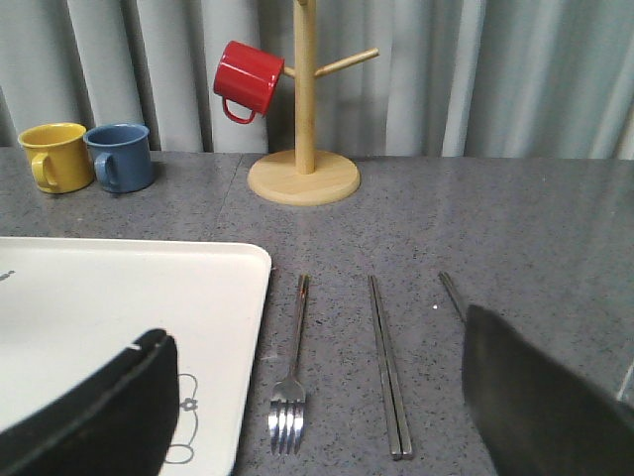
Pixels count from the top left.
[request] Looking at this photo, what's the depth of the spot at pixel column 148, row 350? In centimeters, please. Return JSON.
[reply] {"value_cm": 10.0}
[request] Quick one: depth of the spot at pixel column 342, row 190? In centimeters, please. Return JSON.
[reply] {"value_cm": 60.4}
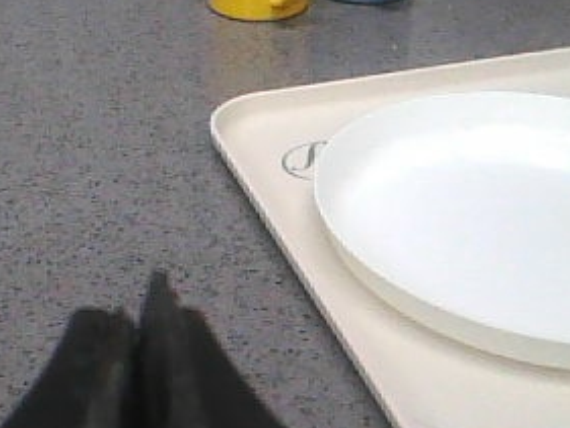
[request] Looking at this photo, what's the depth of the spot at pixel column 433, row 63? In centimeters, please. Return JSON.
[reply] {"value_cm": 58.9}
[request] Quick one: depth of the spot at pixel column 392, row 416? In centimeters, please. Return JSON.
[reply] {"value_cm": 33.2}
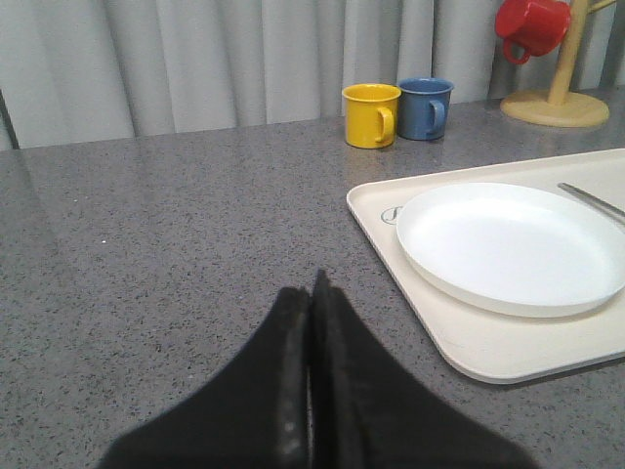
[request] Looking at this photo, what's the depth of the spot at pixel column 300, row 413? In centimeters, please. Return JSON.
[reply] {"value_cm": 6.7}
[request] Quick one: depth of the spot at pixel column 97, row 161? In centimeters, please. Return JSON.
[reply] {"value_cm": 62.3}
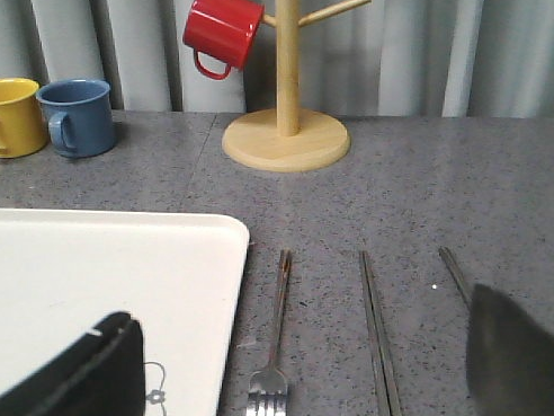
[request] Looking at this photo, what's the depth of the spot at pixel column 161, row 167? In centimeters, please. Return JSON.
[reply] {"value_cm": 59.6}
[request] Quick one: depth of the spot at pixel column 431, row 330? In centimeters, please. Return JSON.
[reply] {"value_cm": 39.6}
